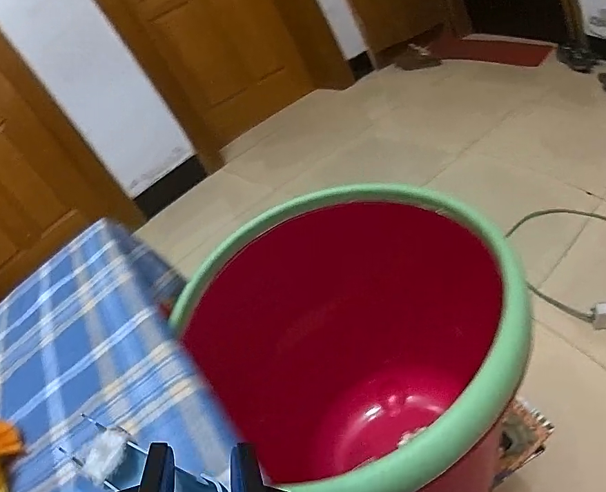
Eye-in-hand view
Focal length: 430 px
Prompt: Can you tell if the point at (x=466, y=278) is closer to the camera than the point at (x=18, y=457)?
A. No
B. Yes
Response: A. No

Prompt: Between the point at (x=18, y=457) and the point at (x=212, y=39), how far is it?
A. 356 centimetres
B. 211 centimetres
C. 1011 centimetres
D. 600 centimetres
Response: B. 211 centimetres

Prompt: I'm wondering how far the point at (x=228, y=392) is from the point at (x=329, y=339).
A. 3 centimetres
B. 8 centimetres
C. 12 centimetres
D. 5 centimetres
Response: C. 12 centimetres

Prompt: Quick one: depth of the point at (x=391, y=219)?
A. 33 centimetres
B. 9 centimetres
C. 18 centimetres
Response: A. 33 centimetres

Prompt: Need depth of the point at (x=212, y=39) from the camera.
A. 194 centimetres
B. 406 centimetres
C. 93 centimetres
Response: A. 194 centimetres

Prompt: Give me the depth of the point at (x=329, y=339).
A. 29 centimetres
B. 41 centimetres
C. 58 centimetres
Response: B. 41 centimetres

